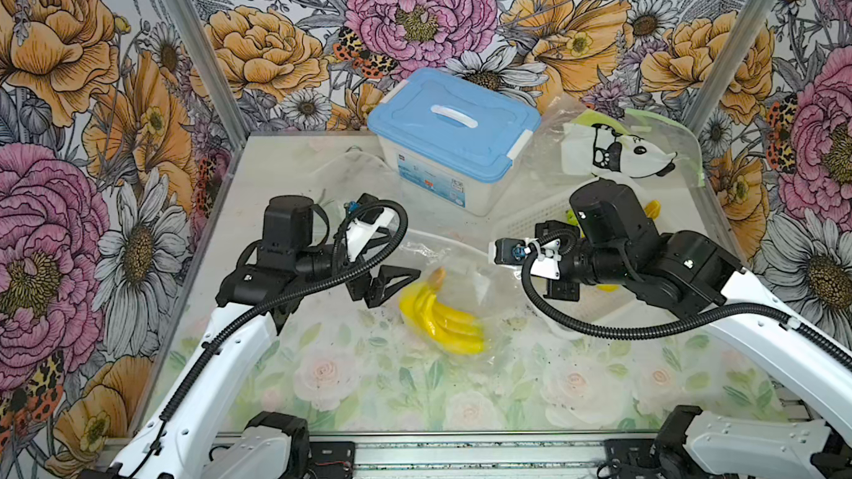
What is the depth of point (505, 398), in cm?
82.6
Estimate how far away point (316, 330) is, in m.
0.91
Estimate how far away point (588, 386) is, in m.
0.84
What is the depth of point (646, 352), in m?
0.88
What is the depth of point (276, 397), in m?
0.82
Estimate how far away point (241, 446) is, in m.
0.59
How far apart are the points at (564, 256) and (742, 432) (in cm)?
31.0
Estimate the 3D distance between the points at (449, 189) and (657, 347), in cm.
51.2
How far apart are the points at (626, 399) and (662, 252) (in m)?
0.46
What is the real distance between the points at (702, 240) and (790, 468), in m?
0.27
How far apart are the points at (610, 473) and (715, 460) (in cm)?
18.5
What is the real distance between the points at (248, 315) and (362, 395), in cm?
41.9
